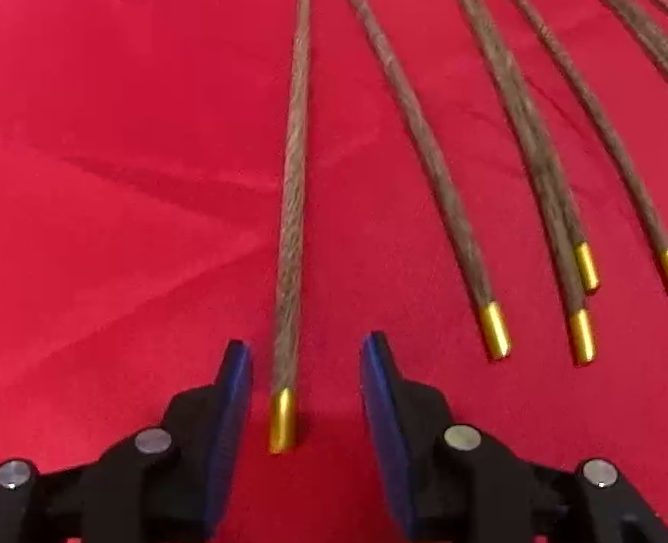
Q1. Measure the dark wooden chopstick located at (293, 202) to the surface at (99, 354), straight line.
A1. Best guess: 8.1 centimetres.

Q2. The red-clothed counter located at (41, 202) is how far from the camera?
A2. It's 15.9 centimetres away.

Q3. How far away does the surface at (398, 377) sit from the point where this was shot?
A3. I'd estimate 10.2 centimetres.

Q4. i need the depth for the dark wooden chopstick located at (293, 202)
A4. 15.3 centimetres from the camera.

Q5. Depth reading at the surface at (487, 160)?
A5. Its depth is about 16.7 centimetres.

Q6. Judging from the image, how far is the surface at (398, 377) from the red-clothed counter located at (41, 202)?
A6. The distance is about 15.3 centimetres.

Q7. The surface at (495, 33) — depth?
A7. It's roughly 20.0 centimetres from the lens.

Q8. Let me know the depth of the surface at (270, 282).
A8. 14.4 centimetres, roughly.

